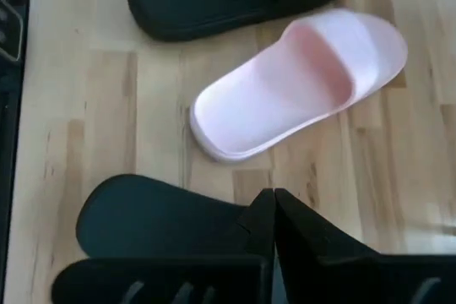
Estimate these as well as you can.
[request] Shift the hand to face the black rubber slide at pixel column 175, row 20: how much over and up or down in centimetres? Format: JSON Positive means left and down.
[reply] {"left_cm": 8.1, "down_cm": -8.2}
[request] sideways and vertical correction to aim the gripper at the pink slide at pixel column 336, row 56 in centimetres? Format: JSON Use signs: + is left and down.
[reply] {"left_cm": -6.3, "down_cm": -5.1}
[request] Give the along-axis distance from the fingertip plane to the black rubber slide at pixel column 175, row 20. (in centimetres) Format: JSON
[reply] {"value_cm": 18.1}
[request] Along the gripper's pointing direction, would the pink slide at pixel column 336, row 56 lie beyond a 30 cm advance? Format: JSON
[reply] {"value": false}
